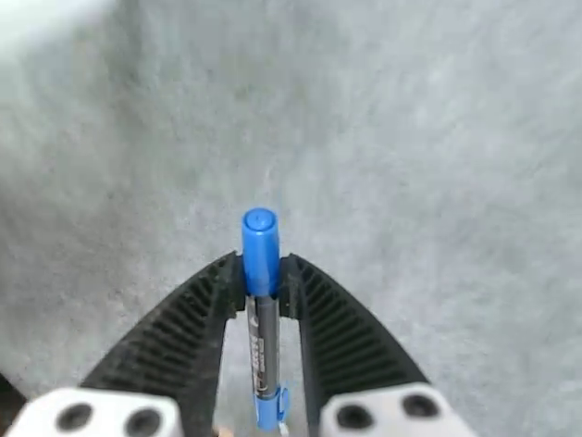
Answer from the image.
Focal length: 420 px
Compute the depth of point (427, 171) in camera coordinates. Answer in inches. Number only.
8.7
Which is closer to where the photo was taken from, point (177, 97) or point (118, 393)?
point (118, 393)
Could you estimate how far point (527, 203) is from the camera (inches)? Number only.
9.0
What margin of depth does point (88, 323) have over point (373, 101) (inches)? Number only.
1.7
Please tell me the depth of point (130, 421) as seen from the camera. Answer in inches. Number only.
2.8
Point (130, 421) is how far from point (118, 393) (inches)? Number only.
0.3
